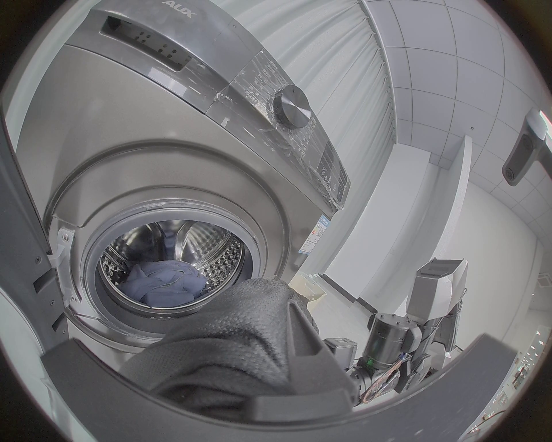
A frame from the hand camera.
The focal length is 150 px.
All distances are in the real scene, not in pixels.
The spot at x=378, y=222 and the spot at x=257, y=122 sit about 8.7 ft from each other.
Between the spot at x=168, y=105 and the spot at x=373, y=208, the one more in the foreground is the spot at x=168, y=105.
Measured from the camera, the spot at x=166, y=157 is 0.4 ft away.
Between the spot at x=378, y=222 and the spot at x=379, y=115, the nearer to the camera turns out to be the spot at x=379, y=115.
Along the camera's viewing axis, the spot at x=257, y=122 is 0.5 ft out.
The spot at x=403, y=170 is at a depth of 6.8 ft.
